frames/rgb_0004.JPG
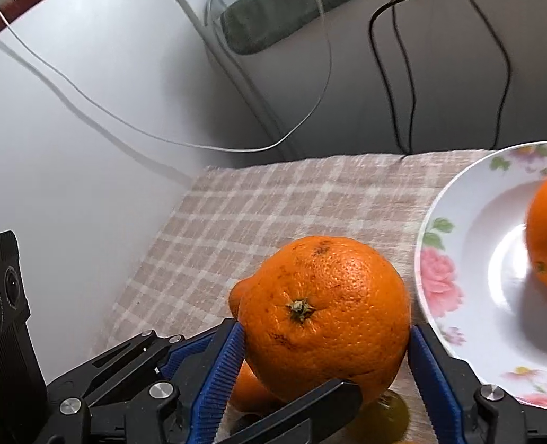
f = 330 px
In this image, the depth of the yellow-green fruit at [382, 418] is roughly 12.8 centimeters.
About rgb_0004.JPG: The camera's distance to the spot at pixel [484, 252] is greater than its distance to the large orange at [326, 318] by 6.7 centimeters.
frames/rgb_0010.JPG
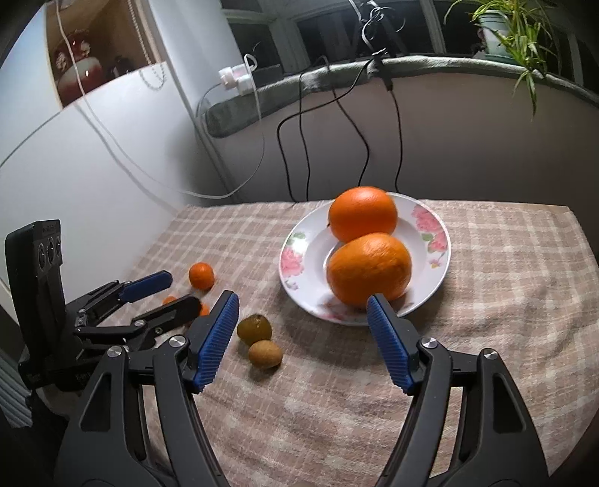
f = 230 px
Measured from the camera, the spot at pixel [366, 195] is 22.7 centimeters away.
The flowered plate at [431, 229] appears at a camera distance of 21.8 centimeters.
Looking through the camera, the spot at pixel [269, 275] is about 28.0 centimeters away.
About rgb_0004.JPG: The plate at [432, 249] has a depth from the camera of 17.3 centimeters.
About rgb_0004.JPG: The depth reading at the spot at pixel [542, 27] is 20.6 centimeters.
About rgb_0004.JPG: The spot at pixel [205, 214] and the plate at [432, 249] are 30.1 centimeters apart.
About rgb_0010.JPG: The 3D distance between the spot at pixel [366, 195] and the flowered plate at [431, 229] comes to 8.0 centimeters.
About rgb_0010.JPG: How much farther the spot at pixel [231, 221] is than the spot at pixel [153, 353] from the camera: 33.9 centimeters.
